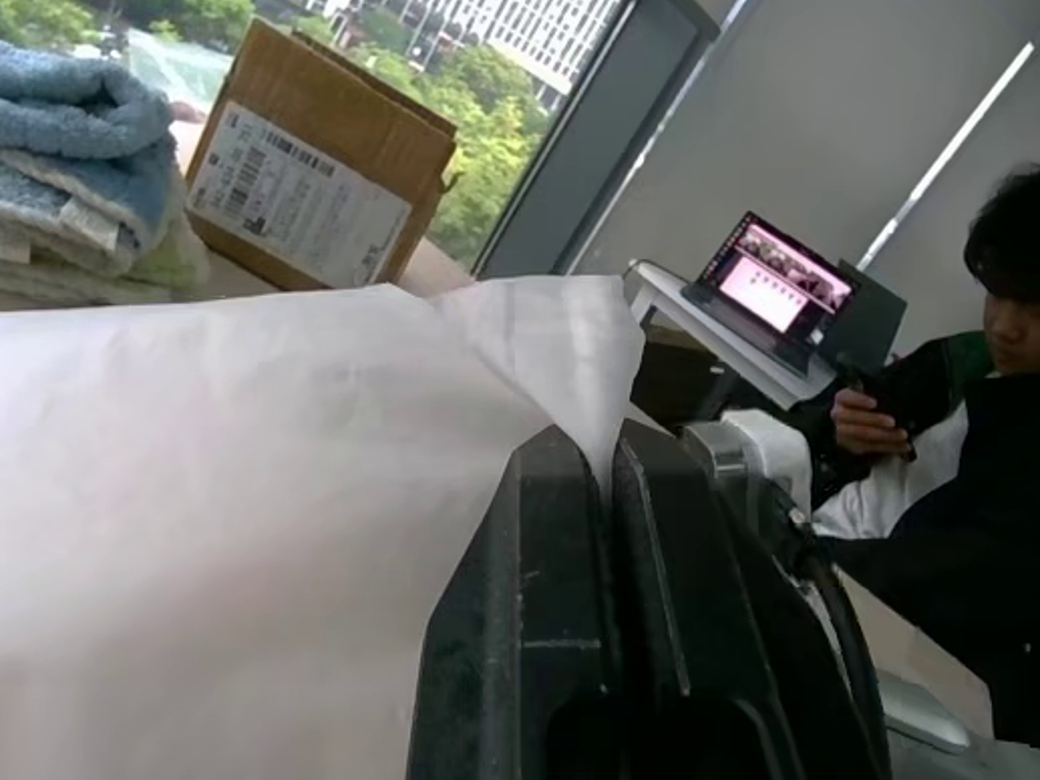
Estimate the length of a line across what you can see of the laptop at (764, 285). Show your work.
True span ≈ 18.4 cm
Endpoints: (717, 254), (829, 329)
Span in the image = sqrt((829 - 717)^2 + (329 - 254)^2) = 135 px
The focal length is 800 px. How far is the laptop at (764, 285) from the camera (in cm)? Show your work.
Distance = focal length * true span / span in the image = 800 * 18.4 / 135 = 109.0 cm
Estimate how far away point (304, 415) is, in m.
0.11
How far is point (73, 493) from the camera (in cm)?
9.8
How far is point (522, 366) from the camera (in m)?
0.10
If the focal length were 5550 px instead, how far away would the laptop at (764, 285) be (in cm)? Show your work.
Distance = focal length * true span / span in the image = 5550 * 18.4 / 135 = 756.4 cm
